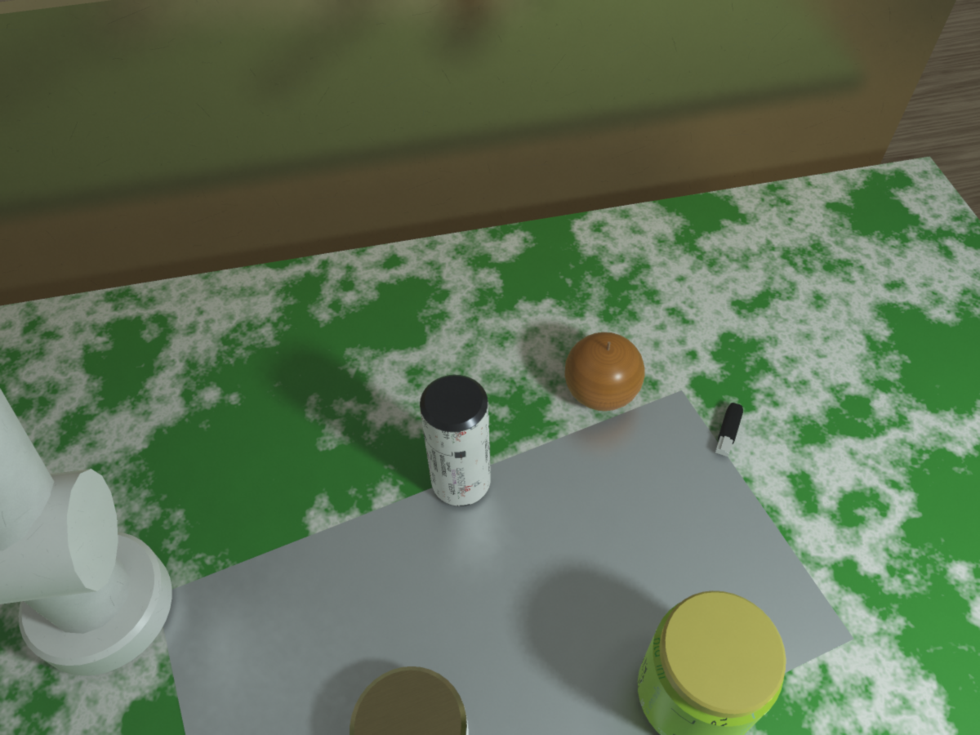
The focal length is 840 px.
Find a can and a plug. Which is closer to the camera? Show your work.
Can: at (456, 438), depth ≈ 64.2 cm
Plug: at (729, 429), depth ≈ 76.5 cm
Comparison: 64.2 < 76.5
Closer: can
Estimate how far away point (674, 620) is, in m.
0.569
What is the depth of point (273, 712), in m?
0.641
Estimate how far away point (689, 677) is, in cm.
54.7
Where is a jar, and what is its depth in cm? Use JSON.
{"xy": [711, 666], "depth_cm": 55.0}
